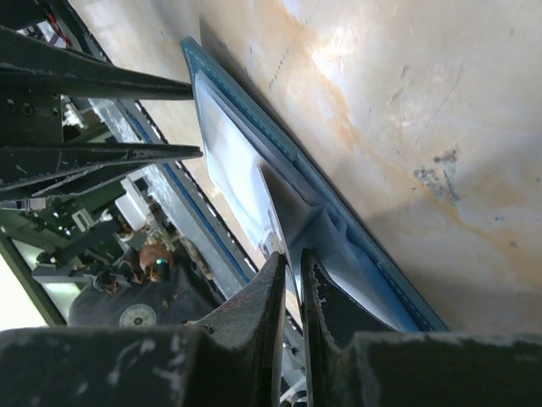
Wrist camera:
How far from the camera would you say the spot at pixel column 252, row 17 is (centimeters)? Use a full sentence.
=> The spot at pixel column 252, row 17 appears at a camera distance of 10.0 cm.
How far from the camera would you say the spot at pixel column 207, row 227 is (centimeters)? Use a full sentence.
=> The spot at pixel column 207, row 227 appears at a camera distance of 41.1 cm.
How far from the camera would you say the spot at pixel column 174, row 36 is (centimeters)? Use a full sentence.
=> The spot at pixel column 174, row 36 appears at a camera distance of 16.2 cm.
How far from the camera would you say the spot at pixel column 113, row 79 is (centimeters)? Use a full sentence.
=> The spot at pixel column 113, row 79 appears at a camera distance of 15.2 cm.
How far from the camera would you say the spot at pixel column 413, row 287 is (centimeters)? Use a full sentence.
=> The spot at pixel column 413, row 287 appears at a camera distance of 10.8 cm.
